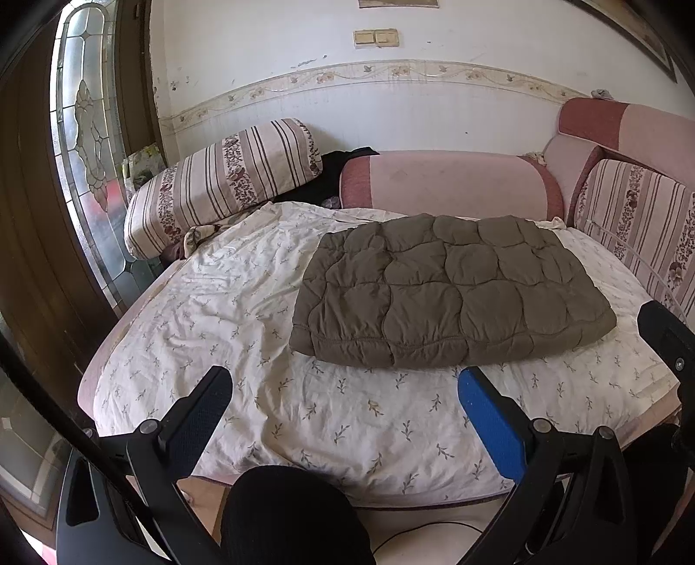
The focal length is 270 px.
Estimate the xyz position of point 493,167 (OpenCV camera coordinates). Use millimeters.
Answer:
(508, -422, 748)

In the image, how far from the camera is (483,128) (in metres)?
0.85

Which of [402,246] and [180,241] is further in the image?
[180,241]

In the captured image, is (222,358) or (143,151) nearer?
(222,358)

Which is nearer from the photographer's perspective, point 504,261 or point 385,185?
point 504,261

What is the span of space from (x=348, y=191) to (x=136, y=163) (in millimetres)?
911

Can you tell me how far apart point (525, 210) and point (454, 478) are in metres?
0.86

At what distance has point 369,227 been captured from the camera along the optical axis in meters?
0.50

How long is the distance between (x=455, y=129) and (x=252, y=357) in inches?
42.63

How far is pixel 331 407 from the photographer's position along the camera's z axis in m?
0.31

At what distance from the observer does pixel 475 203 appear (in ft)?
2.48

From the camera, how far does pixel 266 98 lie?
885 millimetres

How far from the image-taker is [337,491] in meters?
0.22

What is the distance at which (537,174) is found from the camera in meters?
0.72

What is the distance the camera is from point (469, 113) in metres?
0.83

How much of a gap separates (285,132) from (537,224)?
2.999 ft

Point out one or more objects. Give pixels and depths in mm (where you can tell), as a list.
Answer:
- wall switches [375, 38]
- floral sheet [260, 356]: 370 mm
- quilted brown garment [451, 291]: 348 mm

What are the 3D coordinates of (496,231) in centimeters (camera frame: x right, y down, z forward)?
(28.7, -11.2, 44.3)
